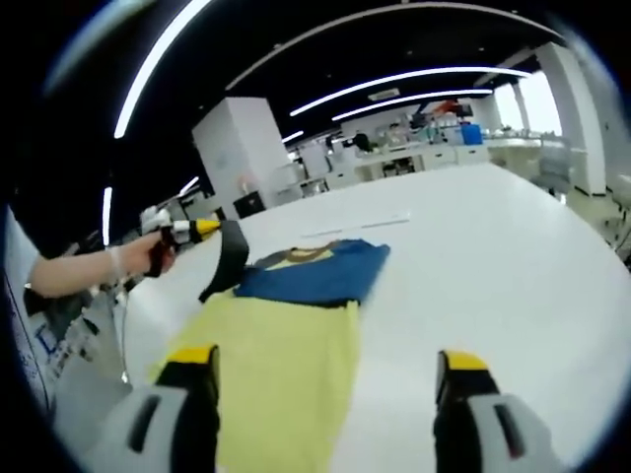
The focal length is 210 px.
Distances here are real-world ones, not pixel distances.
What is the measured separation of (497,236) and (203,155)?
389.4 centimetres

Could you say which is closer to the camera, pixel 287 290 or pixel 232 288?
pixel 287 290

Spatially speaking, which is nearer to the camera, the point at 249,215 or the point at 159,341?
the point at 159,341

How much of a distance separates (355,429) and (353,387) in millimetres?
45

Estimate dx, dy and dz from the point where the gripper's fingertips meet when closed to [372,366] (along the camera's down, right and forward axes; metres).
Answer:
(0.054, 0.034, 0.048)

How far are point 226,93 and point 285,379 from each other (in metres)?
3.61

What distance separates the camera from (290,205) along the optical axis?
1142 millimetres

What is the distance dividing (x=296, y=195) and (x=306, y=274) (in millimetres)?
2952

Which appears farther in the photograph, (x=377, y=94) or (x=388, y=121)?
(x=388, y=121)

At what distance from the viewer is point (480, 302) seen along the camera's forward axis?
0.18 meters

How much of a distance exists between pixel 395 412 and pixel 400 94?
21.483 ft

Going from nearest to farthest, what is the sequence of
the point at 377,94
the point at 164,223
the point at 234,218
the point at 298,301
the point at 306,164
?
the point at 298,301
the point at 164,223
the point at 306,164
the point at 234,218
the point at 377,94

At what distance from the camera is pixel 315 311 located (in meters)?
0.27

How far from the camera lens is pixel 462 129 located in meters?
1.64

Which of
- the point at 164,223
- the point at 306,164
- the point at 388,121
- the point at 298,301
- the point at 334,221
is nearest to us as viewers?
the point at 298,301

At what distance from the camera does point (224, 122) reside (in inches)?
95.79

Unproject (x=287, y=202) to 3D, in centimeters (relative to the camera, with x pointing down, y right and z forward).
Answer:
(-77.9, -58.1, 309.8)

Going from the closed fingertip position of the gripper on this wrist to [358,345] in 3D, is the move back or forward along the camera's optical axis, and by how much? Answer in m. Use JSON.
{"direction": "forward", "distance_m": 0.080}

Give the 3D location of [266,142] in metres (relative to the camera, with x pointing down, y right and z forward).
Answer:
(-1.809, -0.954, 2.951)

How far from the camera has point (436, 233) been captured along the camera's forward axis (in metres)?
0.36

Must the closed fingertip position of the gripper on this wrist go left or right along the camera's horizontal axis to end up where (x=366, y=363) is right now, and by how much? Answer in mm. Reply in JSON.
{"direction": "right", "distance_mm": 29}

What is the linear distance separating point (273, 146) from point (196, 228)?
3.27 m

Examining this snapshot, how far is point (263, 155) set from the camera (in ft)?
9.37

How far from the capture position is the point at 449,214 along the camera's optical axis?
40.3 centimetres

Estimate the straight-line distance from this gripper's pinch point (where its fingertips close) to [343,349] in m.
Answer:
0.08

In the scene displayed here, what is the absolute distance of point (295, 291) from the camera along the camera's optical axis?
1.075 feet

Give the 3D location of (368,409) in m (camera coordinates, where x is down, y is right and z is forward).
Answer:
(0.130, 0.036, 0.134)
